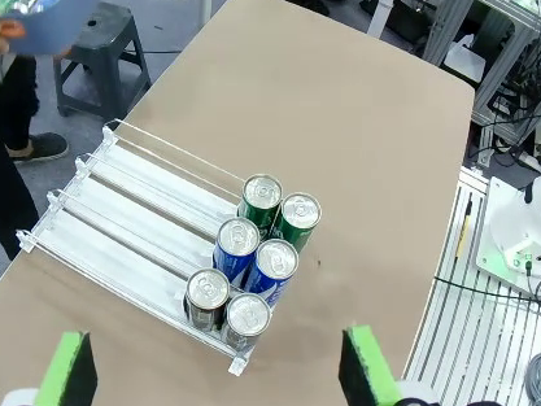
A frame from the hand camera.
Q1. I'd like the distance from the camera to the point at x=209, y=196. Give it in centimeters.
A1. Somewhere near 73 centimeters.

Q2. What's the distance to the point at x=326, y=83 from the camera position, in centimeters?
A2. Roughly 91 centimeters.

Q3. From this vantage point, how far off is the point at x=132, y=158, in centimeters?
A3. 74 centimeters or so.

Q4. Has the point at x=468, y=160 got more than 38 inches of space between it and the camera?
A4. yes

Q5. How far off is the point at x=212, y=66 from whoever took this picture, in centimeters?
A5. Somewhere near 88 centimeters.

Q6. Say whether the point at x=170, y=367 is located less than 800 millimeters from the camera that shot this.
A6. yes

